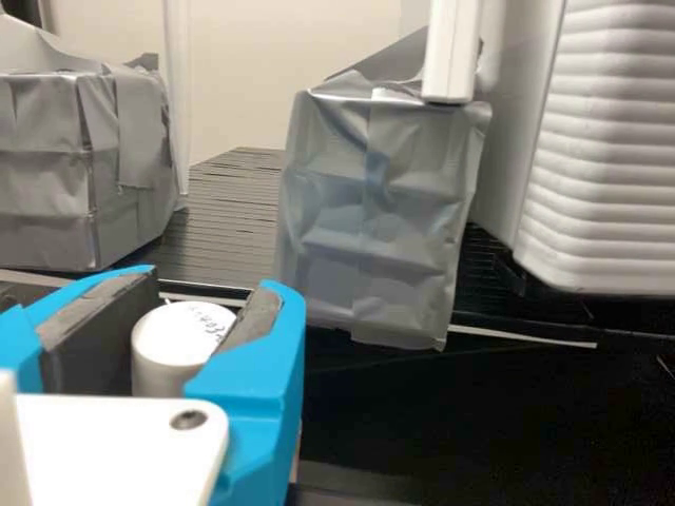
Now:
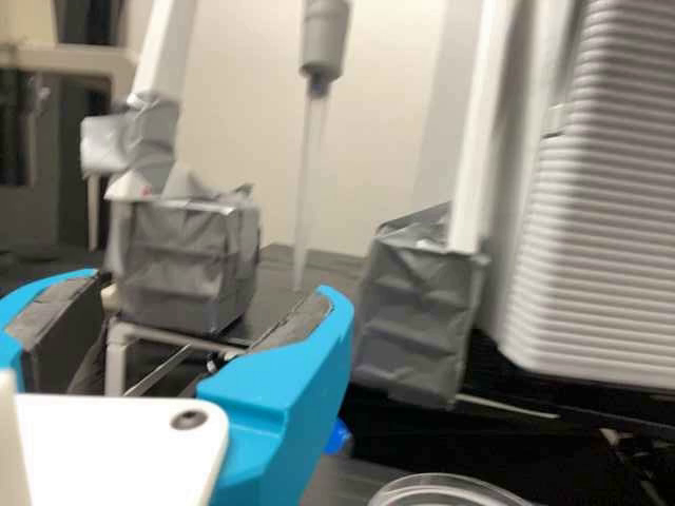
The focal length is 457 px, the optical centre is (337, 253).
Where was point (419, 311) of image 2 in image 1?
[382, 211]
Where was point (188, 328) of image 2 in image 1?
[56, 266]
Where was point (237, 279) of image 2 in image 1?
[129, 187]
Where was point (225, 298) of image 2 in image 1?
[107, 217]
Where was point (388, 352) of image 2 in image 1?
[341, 278]
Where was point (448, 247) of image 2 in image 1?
[422, 93]
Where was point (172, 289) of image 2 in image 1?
[23, 210]
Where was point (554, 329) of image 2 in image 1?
[608, 218]
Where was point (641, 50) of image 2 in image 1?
out of view
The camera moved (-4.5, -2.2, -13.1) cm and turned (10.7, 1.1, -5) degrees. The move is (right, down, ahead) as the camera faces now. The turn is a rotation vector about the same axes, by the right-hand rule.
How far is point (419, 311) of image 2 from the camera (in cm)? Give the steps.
Match in image 1: (382, 211)
Lens distortion: small
Corrected for the turn = (382, 211) rotated by (-10.7, -1.1, 5) degrees = (373, 300)
Disparity in x = 373 − 419 = -46 px
Pixels from centre = 373 − 337 = 36 px
Depth = (focal length × move right − pixels from centre × move ahead) / disparity = (457 × (-4.5) − 36 × (-13.1)) / (-46) = (-2056.5 − (-471.6)) / (-46) = -1584.9 / (-46) = 34.5 cm
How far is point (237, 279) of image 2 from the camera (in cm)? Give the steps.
Match in image 1: (129, 187)
Lens distortion: small
Corrected for the turn = (129, 187) rotated by (-10.7, -1.1, 5) degrees = (124, 254)
Disparity in x = 124 − 237 = -113 px
Pixels from centre = 124 − 337 = -213 px
Depth = (focal length × move right − pixels from centre × move ahead) / disparity = (457 × (-4.5) − (-213) × (-13.1)) / (-113) = (-2056.5 − 2790.3) / (-113) = -4846.8 / (-113) = 42.9 cm
